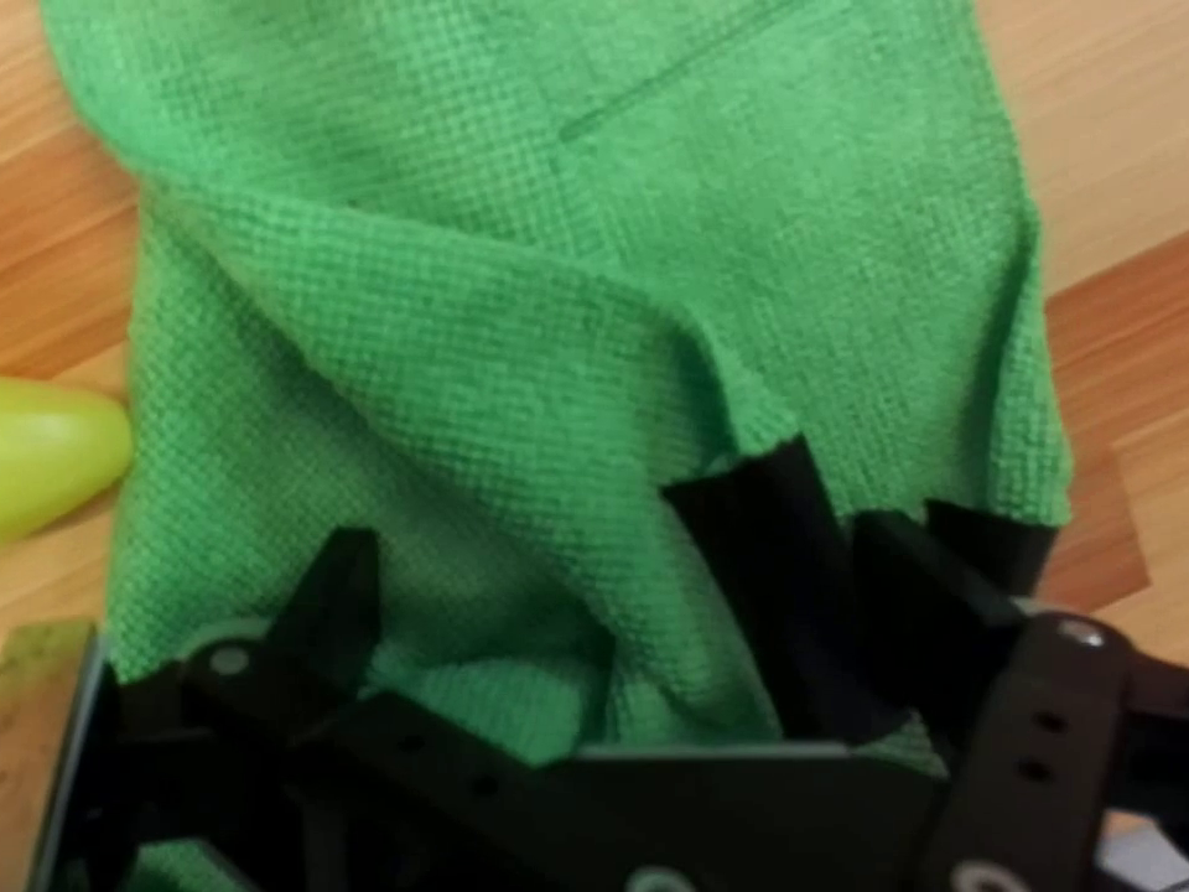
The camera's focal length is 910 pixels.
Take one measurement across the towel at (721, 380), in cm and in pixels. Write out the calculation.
Actual span ≈ 15.0 cm
Edges: (129, 380), (1050, 380)
Apparent span = 1050 − 129 = 921 px
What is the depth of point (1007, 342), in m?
0.150
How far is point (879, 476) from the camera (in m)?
0.156
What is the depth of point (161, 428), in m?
0.144
